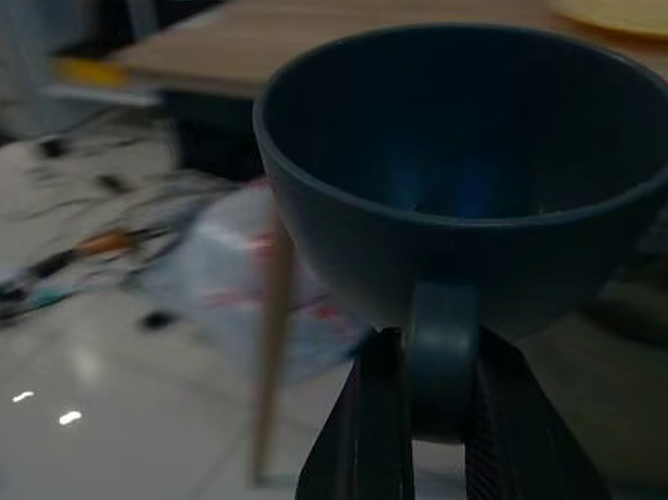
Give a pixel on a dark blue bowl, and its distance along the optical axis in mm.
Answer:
(472, 176), 183 mm

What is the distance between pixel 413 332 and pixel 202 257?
1.102m

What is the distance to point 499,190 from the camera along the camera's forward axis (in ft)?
0.592

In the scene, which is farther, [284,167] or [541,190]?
[541,190]

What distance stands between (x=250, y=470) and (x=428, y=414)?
928 millimetres

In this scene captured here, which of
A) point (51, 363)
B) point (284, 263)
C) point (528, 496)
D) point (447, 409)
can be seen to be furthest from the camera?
point (51, 363)

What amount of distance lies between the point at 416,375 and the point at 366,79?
100mm

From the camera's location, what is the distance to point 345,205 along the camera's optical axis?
0.104m

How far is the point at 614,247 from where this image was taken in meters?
0.108

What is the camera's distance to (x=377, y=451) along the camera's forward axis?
7.3cm

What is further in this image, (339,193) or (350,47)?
(350,47)

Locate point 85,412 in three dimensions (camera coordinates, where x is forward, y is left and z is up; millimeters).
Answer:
(1109, 450, -296)

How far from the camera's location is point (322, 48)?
15.7cm

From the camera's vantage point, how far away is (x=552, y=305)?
11.5cm

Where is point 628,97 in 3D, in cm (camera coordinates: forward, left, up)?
(14.0, -6.9, 3.6)

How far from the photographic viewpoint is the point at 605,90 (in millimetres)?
147

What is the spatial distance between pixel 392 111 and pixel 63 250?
153.1 cm

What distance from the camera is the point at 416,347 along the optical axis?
0.093 metres
